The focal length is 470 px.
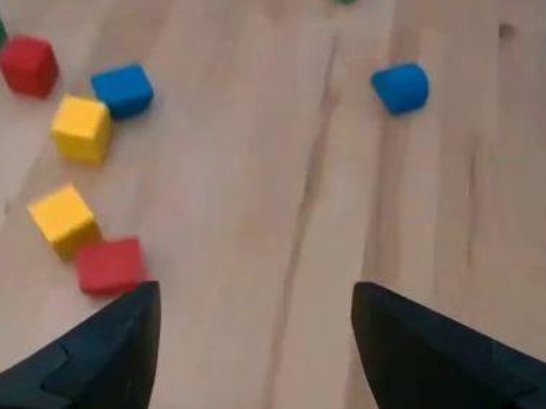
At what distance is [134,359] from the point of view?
8.1 cm

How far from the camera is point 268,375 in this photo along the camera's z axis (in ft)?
0.89

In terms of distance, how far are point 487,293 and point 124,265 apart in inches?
9.28

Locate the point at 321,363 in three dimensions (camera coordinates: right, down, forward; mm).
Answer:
(29, 96, 282)

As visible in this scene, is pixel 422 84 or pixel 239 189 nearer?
pixel 239 189

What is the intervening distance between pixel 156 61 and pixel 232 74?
0.203 feet

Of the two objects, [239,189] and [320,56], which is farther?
[320,56]

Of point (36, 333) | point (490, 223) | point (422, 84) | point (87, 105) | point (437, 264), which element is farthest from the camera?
point (422, 84)

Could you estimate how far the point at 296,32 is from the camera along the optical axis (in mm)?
410

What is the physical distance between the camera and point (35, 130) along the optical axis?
321 millimetres

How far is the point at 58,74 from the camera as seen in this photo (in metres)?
0.34

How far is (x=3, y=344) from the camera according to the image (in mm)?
250

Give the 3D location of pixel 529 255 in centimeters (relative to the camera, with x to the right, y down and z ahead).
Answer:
(17.5, 3.6, 34.4)

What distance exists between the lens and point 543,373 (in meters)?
0.07

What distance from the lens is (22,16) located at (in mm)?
369

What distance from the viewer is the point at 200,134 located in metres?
0.34

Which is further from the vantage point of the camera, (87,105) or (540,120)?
(540,120)

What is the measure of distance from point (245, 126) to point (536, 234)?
0.724 ft

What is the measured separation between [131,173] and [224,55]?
0.435 feet

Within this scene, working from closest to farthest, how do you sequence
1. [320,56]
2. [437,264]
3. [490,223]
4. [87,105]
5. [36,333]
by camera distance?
[36,333] → [87,105] → [437,264] → [490,223] → [320,56]

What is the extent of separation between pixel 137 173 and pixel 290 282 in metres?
0.13

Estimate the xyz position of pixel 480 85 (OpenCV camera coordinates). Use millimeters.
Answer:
(169, -98, 415)

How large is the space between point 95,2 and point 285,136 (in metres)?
0.20
